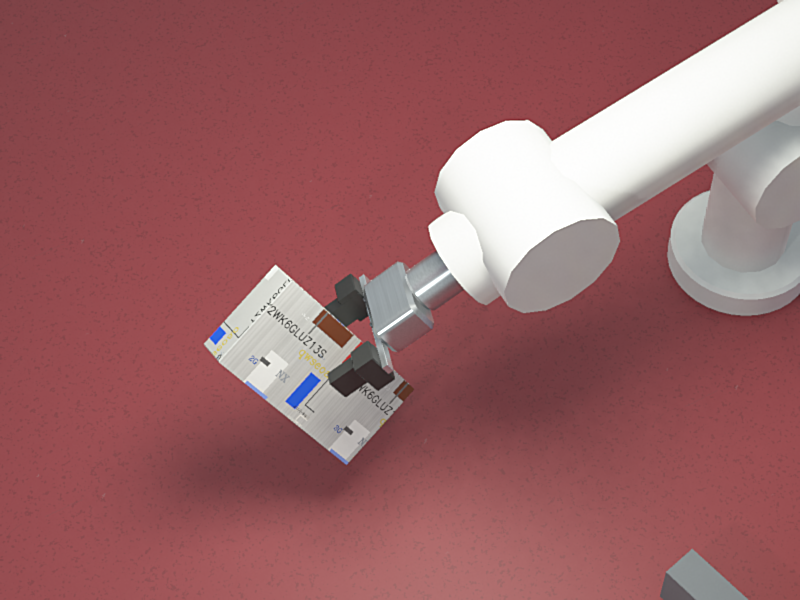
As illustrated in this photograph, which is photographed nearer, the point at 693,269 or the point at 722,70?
the point at 722,70

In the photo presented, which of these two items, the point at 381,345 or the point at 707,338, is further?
the point at 707,338

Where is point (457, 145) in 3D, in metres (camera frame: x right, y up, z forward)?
(0.062, 0.167, 1.703)

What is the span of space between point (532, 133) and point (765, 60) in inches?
7.98

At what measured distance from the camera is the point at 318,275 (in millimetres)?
1606

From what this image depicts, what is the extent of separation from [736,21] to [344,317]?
2.250ft

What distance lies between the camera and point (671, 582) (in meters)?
1.355

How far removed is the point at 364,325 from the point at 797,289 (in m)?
0.430

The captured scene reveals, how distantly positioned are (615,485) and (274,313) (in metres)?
0.372

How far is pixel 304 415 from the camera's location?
136.7 centimetres

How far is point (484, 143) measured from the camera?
1.290 m

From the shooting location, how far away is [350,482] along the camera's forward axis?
1465 mm

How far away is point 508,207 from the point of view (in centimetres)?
125.8

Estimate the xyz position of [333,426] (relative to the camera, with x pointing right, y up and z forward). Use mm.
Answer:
(-58, -111, 1386)

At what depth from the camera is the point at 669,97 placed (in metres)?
1.299

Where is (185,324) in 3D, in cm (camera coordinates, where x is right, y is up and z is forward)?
(-21.4, -2.4, 157.4)

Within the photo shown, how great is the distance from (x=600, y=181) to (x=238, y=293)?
1.516ft

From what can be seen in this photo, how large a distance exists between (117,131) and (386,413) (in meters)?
0.522

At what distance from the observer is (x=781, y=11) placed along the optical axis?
133.1cm

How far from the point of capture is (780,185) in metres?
1.404
